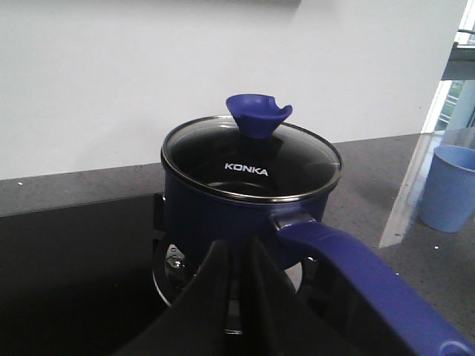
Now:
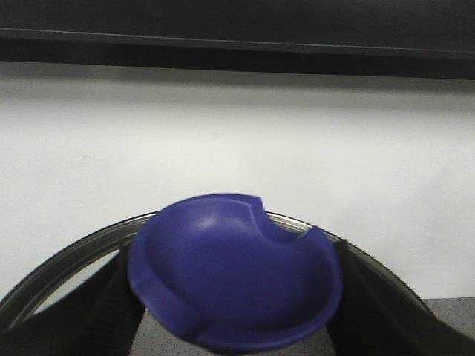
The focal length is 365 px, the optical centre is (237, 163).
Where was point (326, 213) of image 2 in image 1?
[155, 82]
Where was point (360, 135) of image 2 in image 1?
[170, 15]
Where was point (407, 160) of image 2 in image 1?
[209, 38]
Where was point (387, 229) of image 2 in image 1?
[203, 95]
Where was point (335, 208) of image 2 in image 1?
[162, 78]
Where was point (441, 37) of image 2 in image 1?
out of view
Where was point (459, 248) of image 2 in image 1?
hidden
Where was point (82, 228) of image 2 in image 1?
out of view
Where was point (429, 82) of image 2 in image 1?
out of view
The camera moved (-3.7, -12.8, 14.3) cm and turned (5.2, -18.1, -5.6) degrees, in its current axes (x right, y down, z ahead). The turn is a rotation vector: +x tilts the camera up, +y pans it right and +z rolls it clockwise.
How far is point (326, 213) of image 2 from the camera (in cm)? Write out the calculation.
In image 1: (155, 82)
Lens distortion: small
Without the rotation = (155, 82) rotated by (-5.2, 18.1, 5.6) degrees = (278, 116)
Disparity in y = 116 − 213 = -97 px
Pixels from centre = 116 − 163 = -47 px
Depth = (focal length × move down − pixels from centre × move ahead) / disparity = (365 × (-12.8) − (-47) × 14.3) / (-97) = (-4672 − (-672.1)) / (-97) = -3999.9 / (-97) = 41.2 cm
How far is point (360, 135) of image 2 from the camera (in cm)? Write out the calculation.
In image 1: (170, 15)
Lens distortion: small
Without the rotation = (170, 15) rotated by (-5.2, 18.1, 5.6) degrees = (299, 53)
Disparity in y = 53 − 135 = -82 px
Pixels from centre = 53 − 163 = -110 px
Depth = (focal length × move down − pixels from centre × move ahead) / disparity = (365 × (-12.8) − (-110) × 14.3) / (-82) = (-4672 − (-1573)) / (-82) = -3099 / (-82) = 37.8 cm
